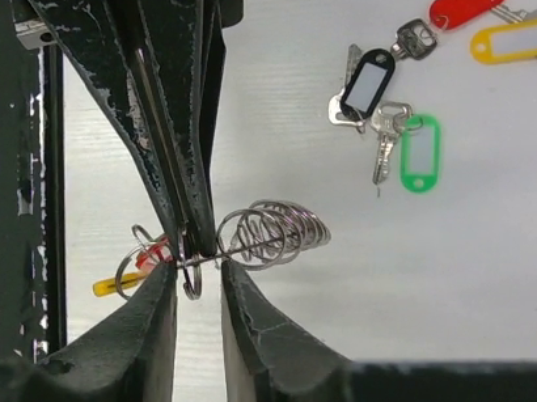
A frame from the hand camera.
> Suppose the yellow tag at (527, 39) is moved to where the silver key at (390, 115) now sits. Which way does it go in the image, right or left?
left
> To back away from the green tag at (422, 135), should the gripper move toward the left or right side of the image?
left
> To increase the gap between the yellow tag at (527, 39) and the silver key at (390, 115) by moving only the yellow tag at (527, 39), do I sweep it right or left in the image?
right
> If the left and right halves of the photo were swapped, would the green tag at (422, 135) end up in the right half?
no
